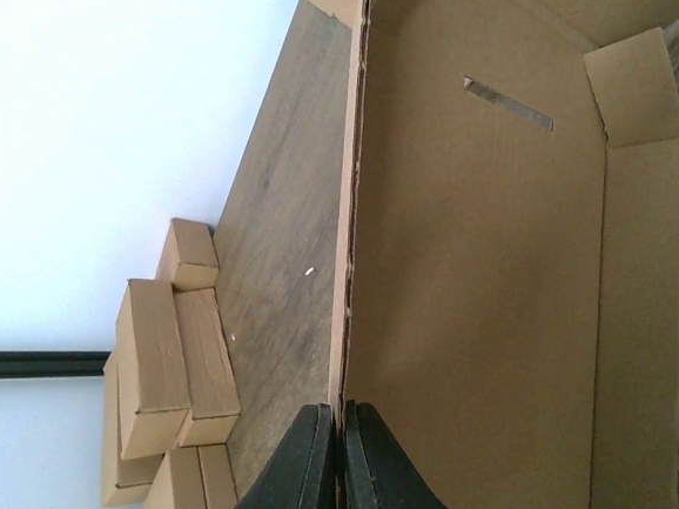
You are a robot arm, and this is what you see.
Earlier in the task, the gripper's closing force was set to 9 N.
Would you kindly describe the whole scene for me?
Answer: A dark two-fingered gripper is at the bottom of the view, at the edge of a large piece of brown cardboard that fills the right side. To the left is a brown, marked surface with several closed cardboard boxes grouped at its far side. Behind them is a pale, bluish-white background crossed by a dark strip.
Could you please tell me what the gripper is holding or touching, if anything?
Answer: The edge of a large cardboard piece
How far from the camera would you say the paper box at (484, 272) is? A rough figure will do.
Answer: Around 0.14 m.
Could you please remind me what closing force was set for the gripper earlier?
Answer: 9 N
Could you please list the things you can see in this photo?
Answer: There are several closed cardboard boxes, a large piece of open cardboard, a brown surface, a pale wall with a dark strip, and the tips of a dark gripper.
